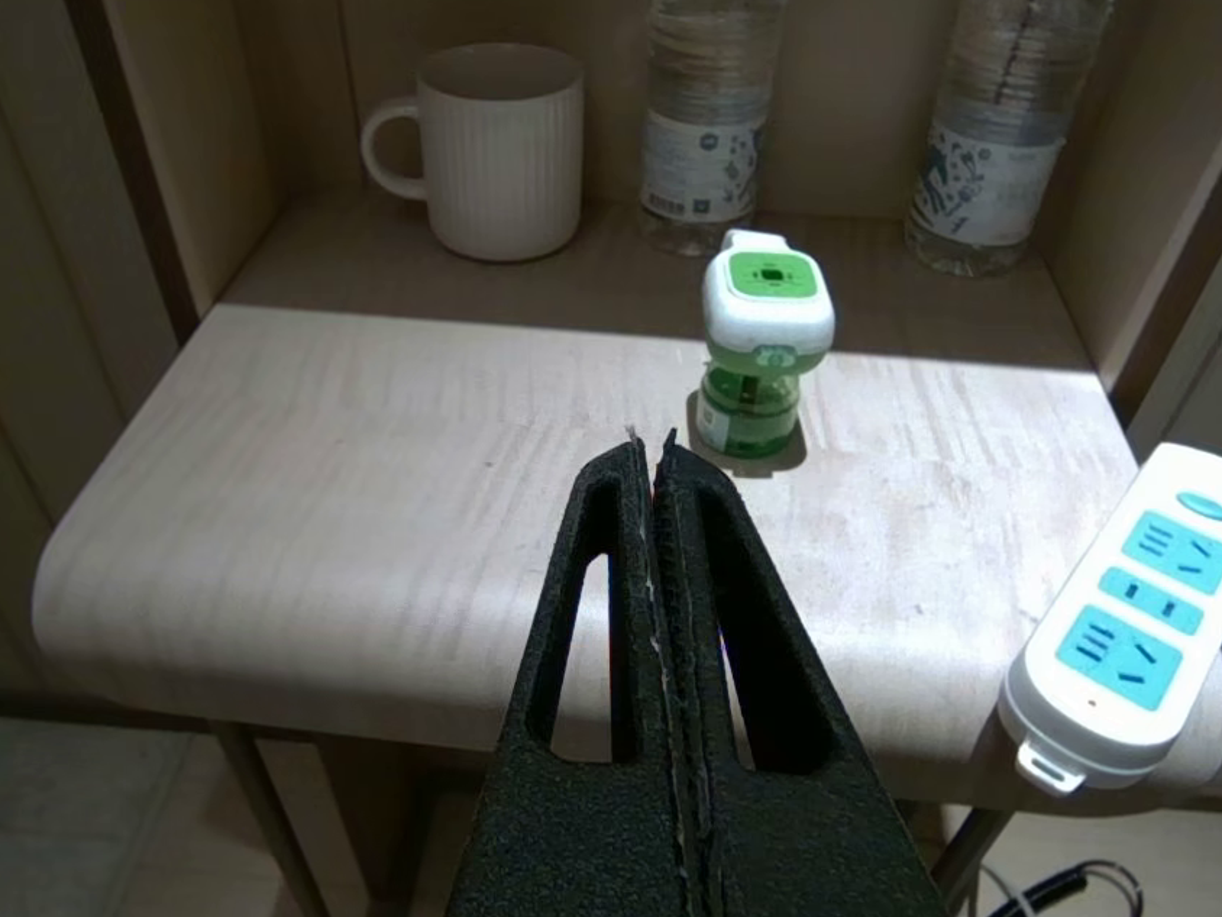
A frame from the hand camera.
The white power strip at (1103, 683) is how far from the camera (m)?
Somewhere near 0.305m.
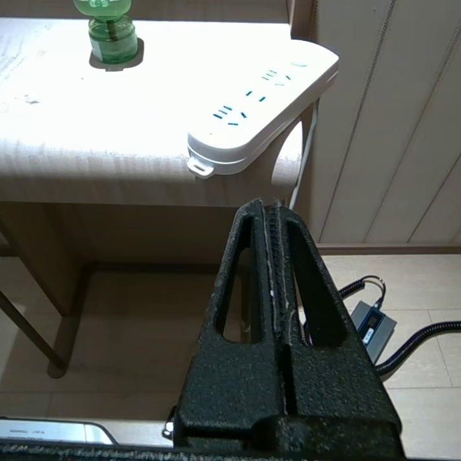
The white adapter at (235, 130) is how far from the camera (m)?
Somewhere near 0.295m.
